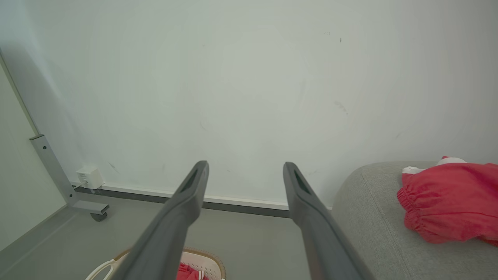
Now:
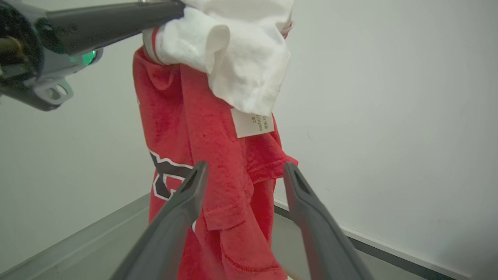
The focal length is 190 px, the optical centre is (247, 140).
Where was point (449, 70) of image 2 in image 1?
[289, 60]
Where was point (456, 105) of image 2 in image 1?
[299, 86]
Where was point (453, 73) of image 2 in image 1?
[292, 62]
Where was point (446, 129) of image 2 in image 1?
[298, 105]
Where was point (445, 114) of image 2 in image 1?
[294, 94]
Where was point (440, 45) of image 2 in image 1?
[279, 41]
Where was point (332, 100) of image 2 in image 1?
[215, 94]
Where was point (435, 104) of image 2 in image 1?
[286, 87]
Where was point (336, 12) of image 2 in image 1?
[200, 16]
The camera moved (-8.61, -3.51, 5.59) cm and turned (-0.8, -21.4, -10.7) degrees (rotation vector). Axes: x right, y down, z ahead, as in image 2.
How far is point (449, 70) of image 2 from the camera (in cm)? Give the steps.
Match in image 1: (289, 60)
Lens distortion: too large to triangulate
Depth ≈ 35.2 cm
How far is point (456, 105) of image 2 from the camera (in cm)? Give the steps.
Match in image 1: (299, 86)
Lens distortion: too large to triangulate
Depth ≈ 36.4 cm
